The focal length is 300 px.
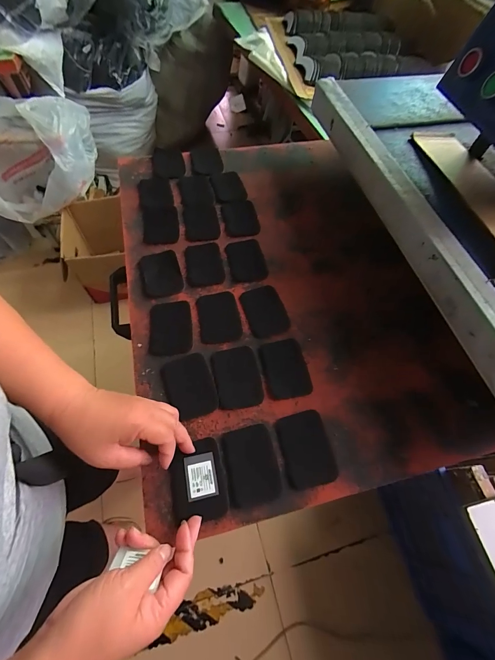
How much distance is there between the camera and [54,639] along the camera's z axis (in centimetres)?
21.7

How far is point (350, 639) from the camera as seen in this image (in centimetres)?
84.9

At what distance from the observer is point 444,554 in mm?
824

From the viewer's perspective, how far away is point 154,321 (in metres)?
0.488

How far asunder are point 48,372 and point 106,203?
48.19 inches

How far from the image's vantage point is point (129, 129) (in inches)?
60.83

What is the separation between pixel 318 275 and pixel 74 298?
1.446m

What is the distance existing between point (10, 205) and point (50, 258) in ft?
1.078

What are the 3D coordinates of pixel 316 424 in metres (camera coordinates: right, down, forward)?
(0.091, 0.124, 0.389)

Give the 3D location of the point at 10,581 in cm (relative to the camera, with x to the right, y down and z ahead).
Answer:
(-20.5, 21.8, 25.7)

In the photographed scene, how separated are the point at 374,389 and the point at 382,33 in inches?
49.84

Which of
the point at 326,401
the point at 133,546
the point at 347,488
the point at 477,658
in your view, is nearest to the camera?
the point at 133,546

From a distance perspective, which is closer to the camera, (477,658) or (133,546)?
(133,546)

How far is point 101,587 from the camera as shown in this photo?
0.774 feet

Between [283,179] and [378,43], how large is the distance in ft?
2.850

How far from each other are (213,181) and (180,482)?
55.0 centimetres

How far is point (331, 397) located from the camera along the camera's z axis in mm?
418

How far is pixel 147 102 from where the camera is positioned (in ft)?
4.996

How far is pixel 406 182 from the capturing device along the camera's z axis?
0.444m

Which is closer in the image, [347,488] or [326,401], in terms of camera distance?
[347,488]

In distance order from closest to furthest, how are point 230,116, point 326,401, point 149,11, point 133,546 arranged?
point 133,546
point 326,401
point 149,11
point 230,116

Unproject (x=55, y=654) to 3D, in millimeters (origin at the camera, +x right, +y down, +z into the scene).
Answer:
(-135, 228, 209)

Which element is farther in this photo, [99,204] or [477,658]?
[99,204]
